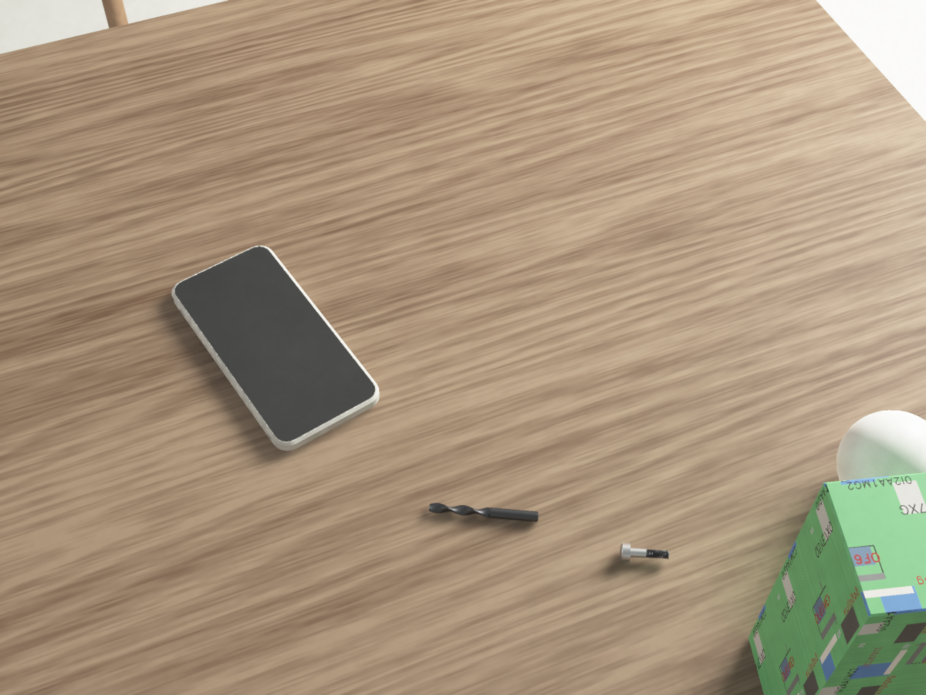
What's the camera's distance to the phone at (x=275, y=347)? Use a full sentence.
In camera coordinates, the phone at (x=275, y=347) has a depth of 28.9 inches.
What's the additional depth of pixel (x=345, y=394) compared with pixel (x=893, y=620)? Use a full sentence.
The front-to-back separation from pixel (x=893, y=620) back to pixel (x=345, y=394) is 9.1 inches.
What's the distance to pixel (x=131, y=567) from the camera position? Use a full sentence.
In this image, the depth of pixel (x=131, y=567) is roughly 25.9 inches.
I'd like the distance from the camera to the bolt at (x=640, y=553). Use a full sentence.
The bolt at (x=640, y=553) lies at roughly 25.9 inches from the camera.
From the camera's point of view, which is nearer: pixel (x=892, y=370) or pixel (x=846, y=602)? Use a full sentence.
Of pixel (x=892, y=370) and pixel (x=846, y=602), the camera is closer to pixel (x=846, y=602).
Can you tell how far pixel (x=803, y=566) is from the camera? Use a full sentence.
Looking through the camera, pixel (x=803, y=566) is about 21.5 inches away.
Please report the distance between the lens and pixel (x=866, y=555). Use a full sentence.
The image puts pixel (x=866, y=555) at a depth of 19.4 inches.
